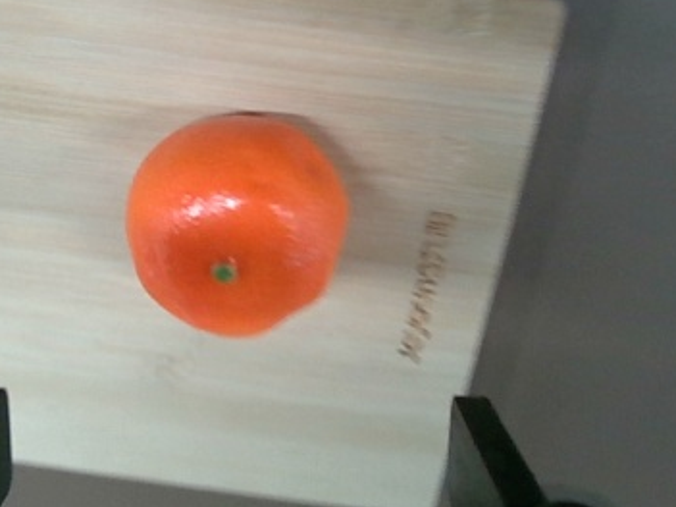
Please check if the fingers are aligned to the orange within 0.9 inches. No.
What left-right shift would put the TCP in line with the cutting board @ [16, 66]? Use a full sentence. Lining my fingers up with the cutting board takes a sideways move of 3 inches left.
How much further along its pointing direction must the tool tip go to reach the level of the orange? Use a full sentence. In the gripper's forward direction, the gap from the tips to the orange measures 3 inches.
What's the remaining forward stroke to the cutting board? Use a full sentence. The cutting board lies ahead of the gripper tips, along the gripper axis, by 5 inches.
vertical distance from gripper axis to the cutting board (end-effector frame)? Use a full sentence. The TCP, moving up or down in the tool frame to center on the cutting board, needs to go 3 inches up.
